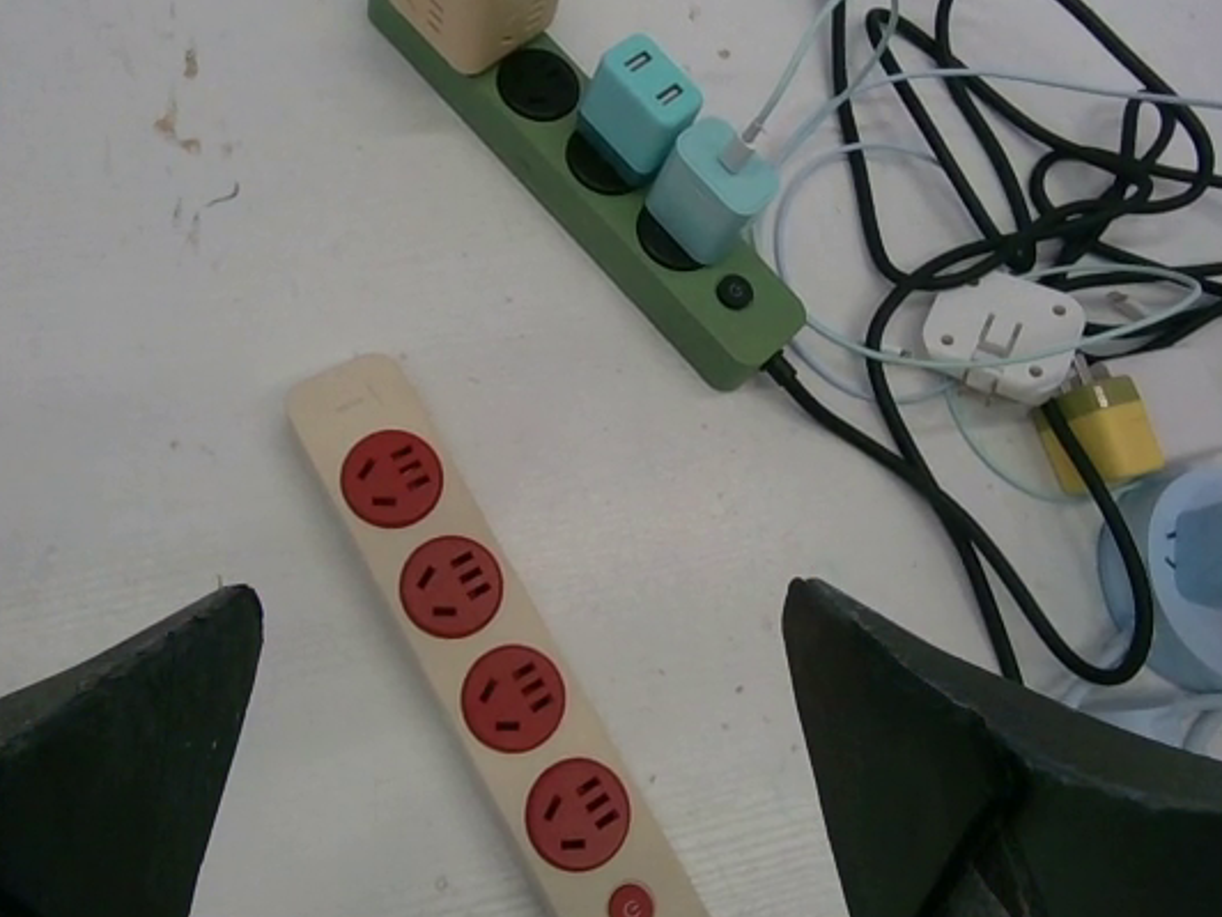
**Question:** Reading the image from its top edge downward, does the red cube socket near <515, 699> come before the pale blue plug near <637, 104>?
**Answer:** no

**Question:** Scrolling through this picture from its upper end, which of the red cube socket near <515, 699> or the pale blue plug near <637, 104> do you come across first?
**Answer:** the pale blue plug

